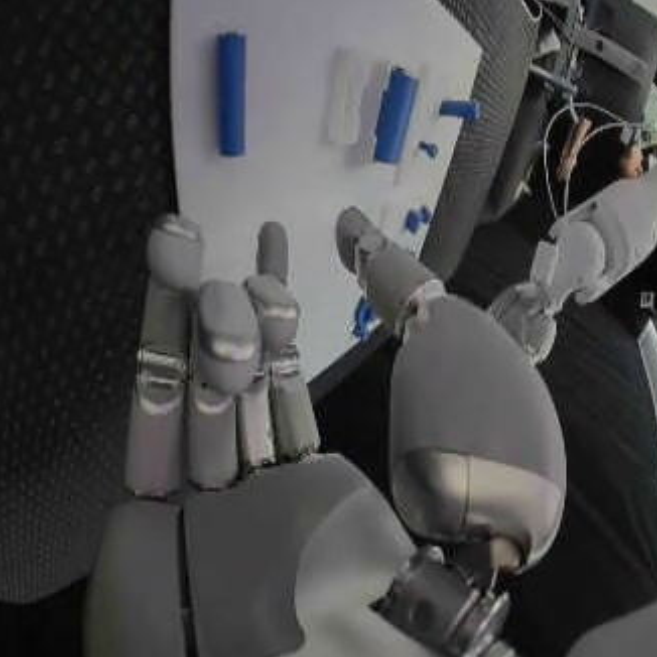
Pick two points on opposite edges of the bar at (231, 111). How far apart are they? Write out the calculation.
Real size ≈ 5.0 cm
Edge pixels: (231, 33), (231, 156)
Size in pixels = 156 - 33 = 123 px
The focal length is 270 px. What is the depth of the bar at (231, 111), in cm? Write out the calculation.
Depth = focal length * real size / size in pixels = 270 * 5.0 / 123 = 11.0 cm
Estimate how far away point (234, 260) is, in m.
0.18
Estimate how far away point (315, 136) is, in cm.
18.1
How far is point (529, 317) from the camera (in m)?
0.32
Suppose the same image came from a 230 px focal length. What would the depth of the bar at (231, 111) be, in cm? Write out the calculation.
Depth = focal length * real size / size in pixels = 230 * 5.0 / 123 = 9.3 cm
